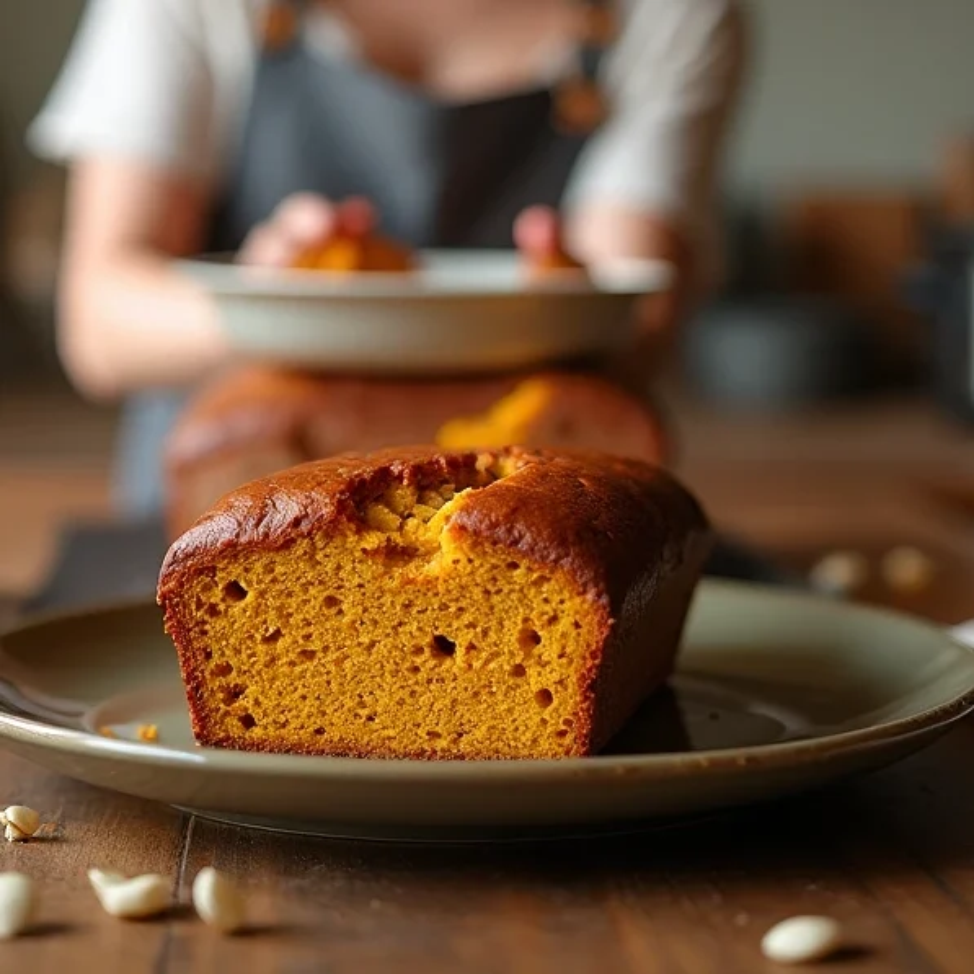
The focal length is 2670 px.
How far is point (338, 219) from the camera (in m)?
1.170
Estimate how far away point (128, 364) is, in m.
1.421
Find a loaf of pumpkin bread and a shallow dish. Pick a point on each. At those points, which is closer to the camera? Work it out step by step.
Loaf of pumpkin bread: pixel (433, 604), depth ≈ 71.8 cm
Shallow dish: pixel (428, 314), depth ≈ 109.1 cm
Comparison: 71.8 < 109.1
Closer to the camera: loaf of pumpkin bread
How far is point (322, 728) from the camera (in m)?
0.731
